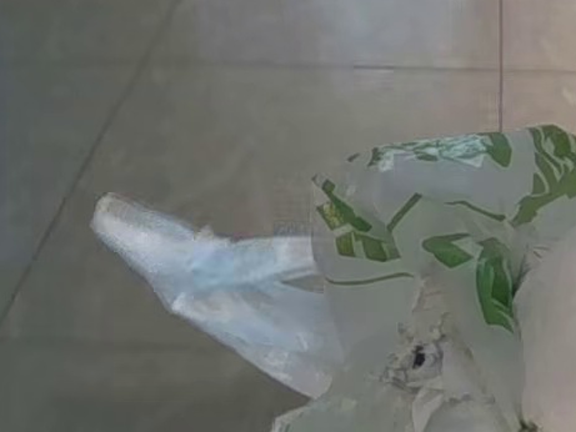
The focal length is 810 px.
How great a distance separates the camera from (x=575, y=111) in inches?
48.76

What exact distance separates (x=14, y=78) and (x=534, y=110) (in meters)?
0.859

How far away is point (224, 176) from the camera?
1.216m

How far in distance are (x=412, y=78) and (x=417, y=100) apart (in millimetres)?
67

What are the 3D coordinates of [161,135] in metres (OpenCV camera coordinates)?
(-0.185, -0.118, 1.308)

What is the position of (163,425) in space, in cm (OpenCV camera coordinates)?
(-13.4, 22.9, 90.1)

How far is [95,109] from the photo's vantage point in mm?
1381

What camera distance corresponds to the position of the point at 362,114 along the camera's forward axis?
1.293 meters

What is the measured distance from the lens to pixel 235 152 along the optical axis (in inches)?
49.39

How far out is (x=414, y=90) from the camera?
4.369ft

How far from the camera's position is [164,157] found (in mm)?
1268

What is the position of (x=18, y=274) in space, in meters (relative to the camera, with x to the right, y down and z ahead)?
(-0.339, 0.079, 1.113)

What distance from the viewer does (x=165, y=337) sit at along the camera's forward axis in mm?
995

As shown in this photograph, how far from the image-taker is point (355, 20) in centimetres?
151.8
